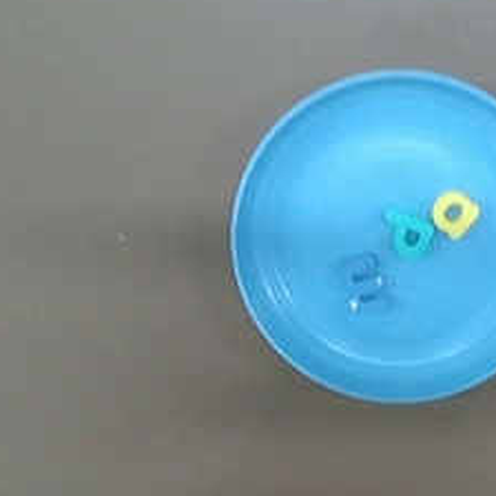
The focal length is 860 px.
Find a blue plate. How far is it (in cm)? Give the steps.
Location: (399, 229)
Edges: (400, 71), (400, 401)
Span in the image = 401 - 71 = 330 px
True span ≈ 19.6 cm
Distance from the camera = focal length · true span / span in the image = 860 · 19.6 / 330 = 51.1 cm
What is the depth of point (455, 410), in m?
0.562
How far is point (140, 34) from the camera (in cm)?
48.9
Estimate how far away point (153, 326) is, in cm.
54.6
